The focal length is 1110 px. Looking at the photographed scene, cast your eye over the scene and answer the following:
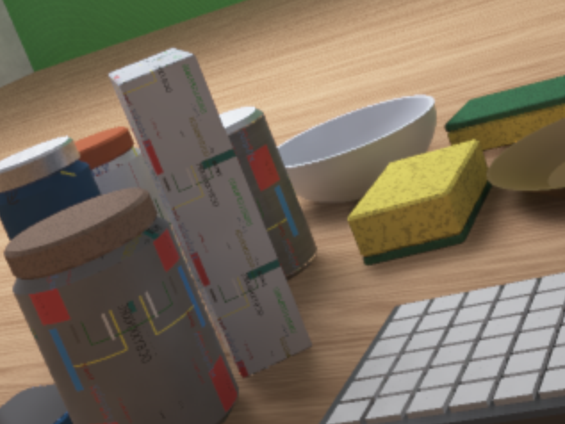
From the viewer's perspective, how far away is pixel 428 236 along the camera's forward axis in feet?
2.22

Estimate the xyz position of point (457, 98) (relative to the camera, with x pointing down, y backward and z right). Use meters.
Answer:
(-0.109, -1.059, 0.169)

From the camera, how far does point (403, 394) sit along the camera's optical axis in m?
0.47

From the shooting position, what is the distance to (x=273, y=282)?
23.54 inches

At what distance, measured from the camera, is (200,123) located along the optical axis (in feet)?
1.89

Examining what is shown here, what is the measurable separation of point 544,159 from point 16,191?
341mm

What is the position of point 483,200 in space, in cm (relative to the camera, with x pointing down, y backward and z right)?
(-0.7, -72.6, 13.3)

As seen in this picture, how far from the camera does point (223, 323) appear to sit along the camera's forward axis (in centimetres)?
59.6

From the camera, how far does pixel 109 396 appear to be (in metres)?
0.53

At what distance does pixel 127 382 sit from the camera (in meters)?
0.53

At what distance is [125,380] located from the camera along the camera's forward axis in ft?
1.73
